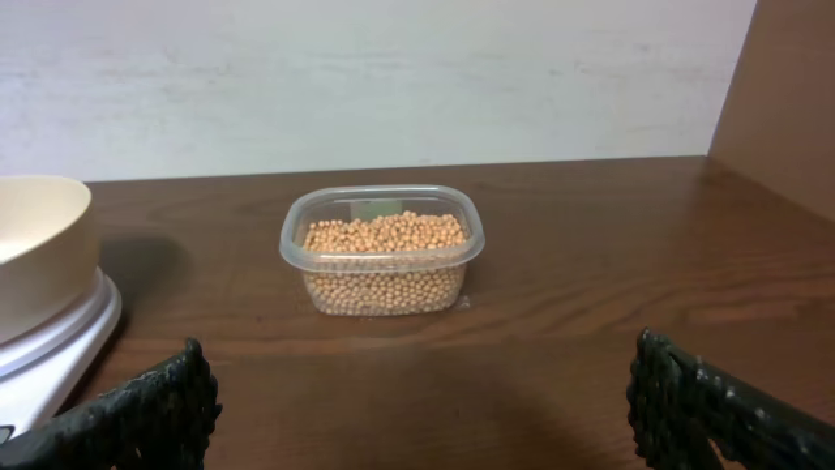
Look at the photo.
For the next grasp on the bowl at 33,197, shift left or shift right?
A. left
B. right
A. left
State the distance between the gripper fingertips and the scale at 47,357.
A. 21 inches
B. 12 inches
B. 12 inches
How far ahead of the fingertips is the bowl at 33,197, measured along the gripper's pointing direction?
A. 10 inches
B. 5 inches
A. 10 inches
